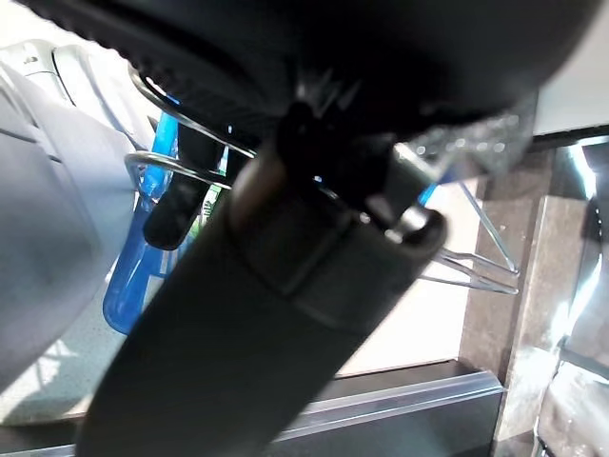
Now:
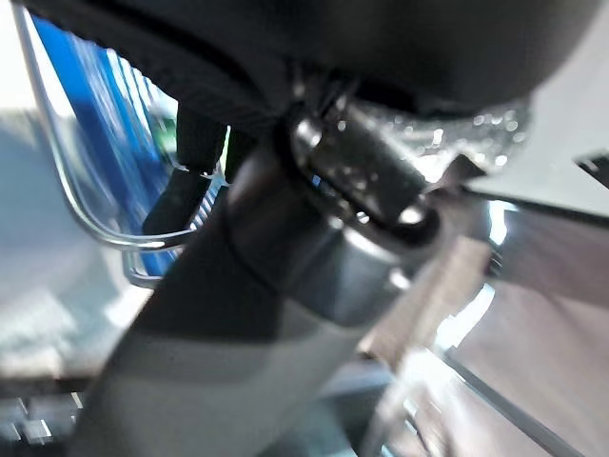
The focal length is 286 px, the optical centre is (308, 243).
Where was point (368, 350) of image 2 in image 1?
[463, 359]
